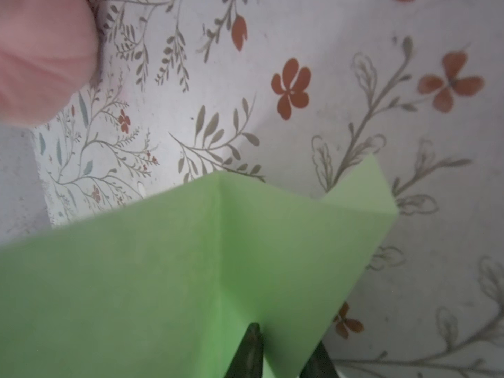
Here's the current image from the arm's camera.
<question>Sideways adjustment for the pink plush toy at pixel (33, 36)?
Options: 12.3 centimetres right | 12.3 centimetres left</question>
<answer>12.3 centimetres left</answer>
<question>Before grasping, in my camera's picture, do I need to go up or down to point straight at the pink plush toy at pixel (33, 36)?
Options: up | down</question>
<answer>up</answer>
<question>would 10 centimetres of forward travel leave the gripper short of the pink plush toy at pixel (33, 36)
Options: No | Yes</question>
<answer>No</answer>
